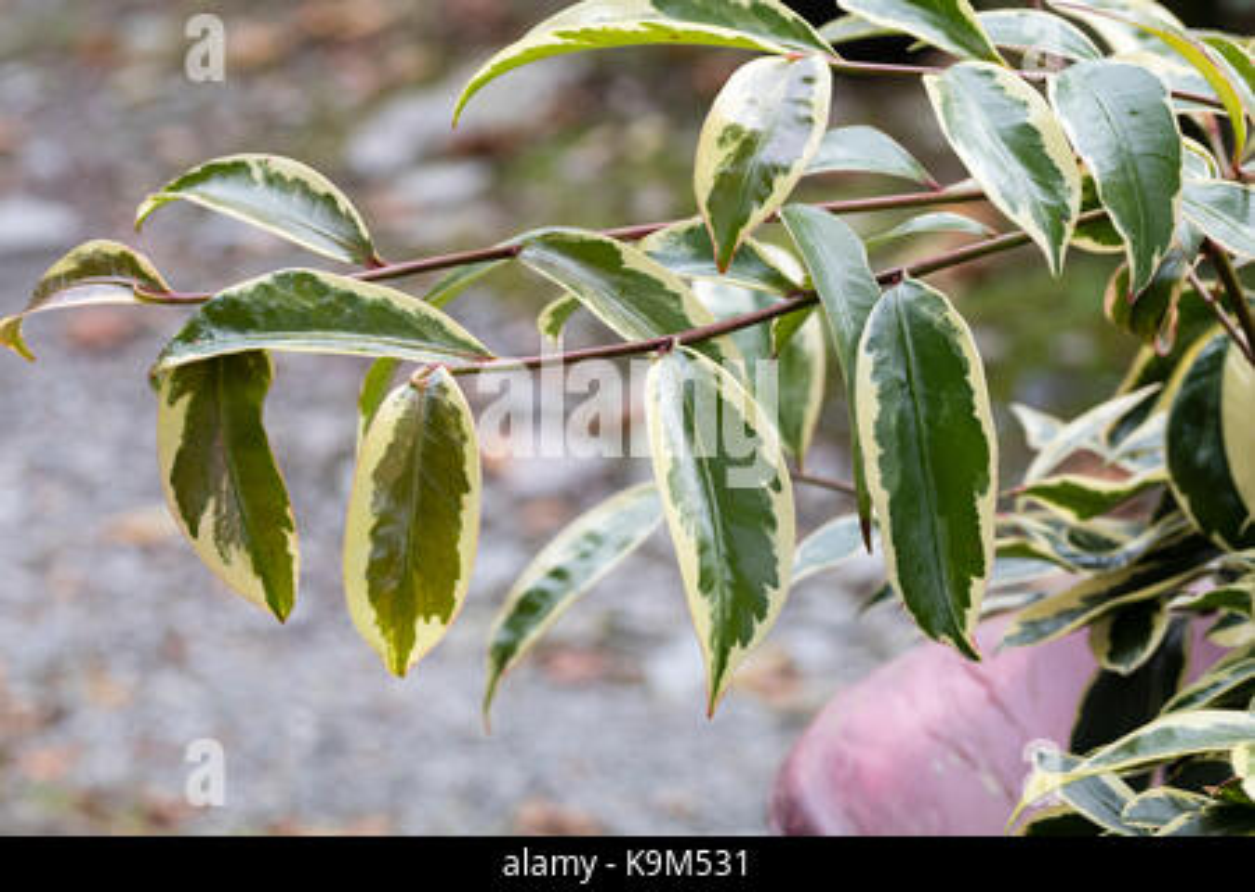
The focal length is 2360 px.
Operator: From this vantage point, how far off is the brown stem near column 628, row 238 in centimeters? Reply in plain English.
Robot: The depth is 68.4 centimetres.
Operator: Depth reading at point column 944, row 349 in centimeters? Reply in plain English.
Robot: That's 59.1 centimetres.
Operator: Range to the variegated leaf near column 930, row 458 in centimeters? Reply in plain English.
Robot: Around 58.3 centimetres.
Operator: Camera distance of point column 985, row 96 in centimeters? Reply in plain English.
Robot: About 59.5 centimetres.
Operator: how far between the variegated leaf near column 930, row 458 and the brown stem near column 628, row 238
In centimeters, please. Reply in plain English.
Robot: About 14.0 centimetres, straight-line.
Operator: Roughly how far is point column 985, row 96 from point column 628, row 294 in the actual scene in centimeters? Reply in plain English.
Robot: Just about 10.6 centimetres.
Operator: How far does point column 628, row 294 lie from the point of view of this shot in centimeters? Reply in plain English.
Robot: The camera is 62.2 centimetres from point column 628, row 294.
Operator: Guess how far point column 380, row 489 is from the lens. In centimeters, please. Reply in plain English.
Robot: Around 58.9 centimetres.
